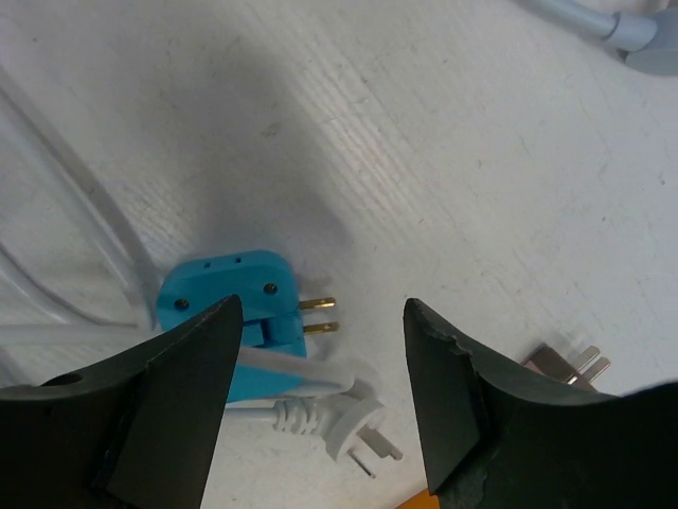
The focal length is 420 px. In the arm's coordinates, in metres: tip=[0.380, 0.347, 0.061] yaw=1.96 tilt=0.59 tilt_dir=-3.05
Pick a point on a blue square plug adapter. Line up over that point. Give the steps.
Blue square plug adapter: at (260, 276)
Where the gripper would land: (308, 269)
Offset right in the image ≈ -0.021 m
Offset up in the image ≈ 0.003 m
Image right, in the arm's axes = (cos(yaw), sin(yaw)) = (cos(1.96), sin(1.96)) = (-0.379, 0.925)
Image up, in the arm's axes = (-sin(yaw), cos(yaw)) = (-0.925, -0.379)
Move = offset right · image right + offset up · image up = -0.021 · (-0.379, 0.925) + 0.003 · (-0.925, -0.379) = (0.005, -0.021) m
New position = tip + move = (0.380, 0.347) + (0.005, -0.021) = (0.385, 0.326) m
Length of the move = √(0.005² + (-0.021)²) = 0.022 m
Lined up before the move (within 0.02 m)? 0.022 ≥ 0.02, so no
